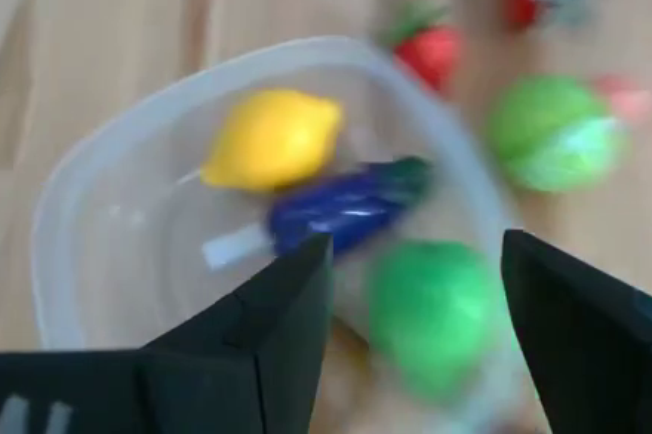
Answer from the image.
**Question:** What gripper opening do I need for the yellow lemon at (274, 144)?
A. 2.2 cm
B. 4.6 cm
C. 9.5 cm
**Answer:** B

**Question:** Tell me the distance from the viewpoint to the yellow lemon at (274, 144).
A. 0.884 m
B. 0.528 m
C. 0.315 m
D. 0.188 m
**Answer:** D

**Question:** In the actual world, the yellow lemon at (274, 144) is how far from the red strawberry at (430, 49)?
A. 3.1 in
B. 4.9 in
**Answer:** A

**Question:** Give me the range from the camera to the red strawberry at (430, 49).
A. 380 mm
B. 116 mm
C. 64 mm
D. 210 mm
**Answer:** D

